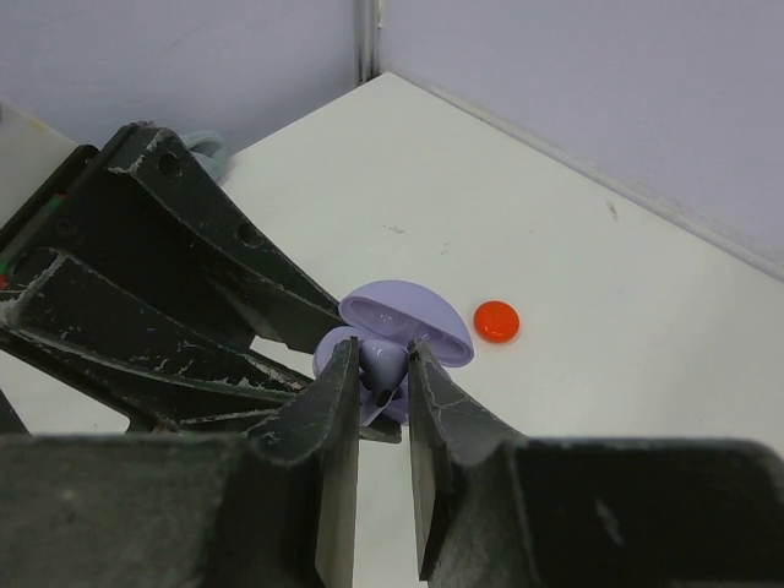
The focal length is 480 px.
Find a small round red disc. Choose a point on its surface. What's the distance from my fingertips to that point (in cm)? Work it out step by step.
Where the fingertips would meet: pixel (385, 349), depth ≈ 14.9 cm
Small round red disc: pixel (496, 321), depth ≈ 50.8 cm
Ahead = object depth - fingertip depth = 50.8 - 14.9 = 35.9 cm
Right of the fingertips ≈ 11.3 cm
Down from the fingertips ≈ 1.1 cm
Distance = √(ahead² + right² + down²) = √(35.9² + 11.3² + 1.1²) = 37.7 cm
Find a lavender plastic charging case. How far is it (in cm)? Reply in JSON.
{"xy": [396, 311], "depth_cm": 15.0}
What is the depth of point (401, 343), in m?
0.157
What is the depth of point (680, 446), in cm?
3.4
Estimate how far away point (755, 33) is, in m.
0.461
